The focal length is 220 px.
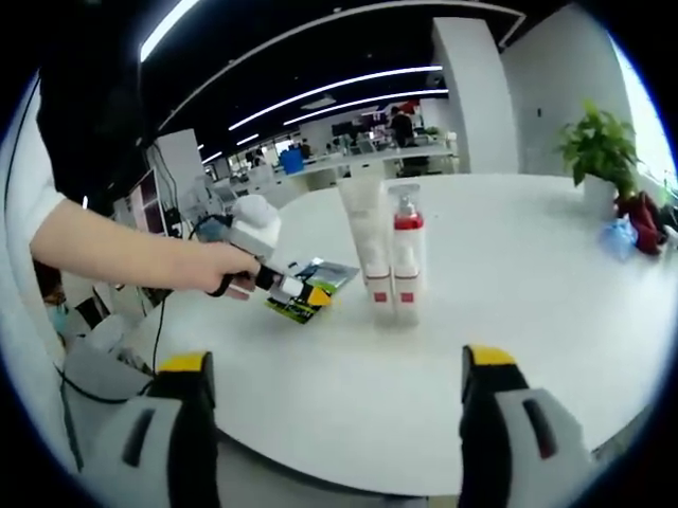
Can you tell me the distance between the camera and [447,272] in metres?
0.346

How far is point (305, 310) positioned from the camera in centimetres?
35.1

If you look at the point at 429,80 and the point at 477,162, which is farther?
the point at 429,80

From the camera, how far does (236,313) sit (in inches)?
15.16

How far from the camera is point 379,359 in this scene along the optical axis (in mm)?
240

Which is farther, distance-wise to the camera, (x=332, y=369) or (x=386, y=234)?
(x=386, y=234)

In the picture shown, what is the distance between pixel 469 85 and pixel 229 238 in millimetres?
2784

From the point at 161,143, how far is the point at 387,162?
169.98 inches

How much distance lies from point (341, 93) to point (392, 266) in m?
6.011

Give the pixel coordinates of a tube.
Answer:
(363, 238)

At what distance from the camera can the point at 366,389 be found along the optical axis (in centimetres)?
20.7

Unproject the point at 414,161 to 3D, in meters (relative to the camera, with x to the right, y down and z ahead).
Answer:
(1.165, -1.370, 2.989)

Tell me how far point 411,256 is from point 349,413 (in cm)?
18.2

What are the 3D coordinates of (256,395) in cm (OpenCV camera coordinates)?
(-9.9, 17.7, 22.1)

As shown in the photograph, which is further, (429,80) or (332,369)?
(429,80)

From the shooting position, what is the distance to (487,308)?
9.89 inches

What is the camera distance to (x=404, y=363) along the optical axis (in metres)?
0.225

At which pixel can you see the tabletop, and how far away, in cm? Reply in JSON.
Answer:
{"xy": [509, 307], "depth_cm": 23.7}

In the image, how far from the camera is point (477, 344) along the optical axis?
0.212 m
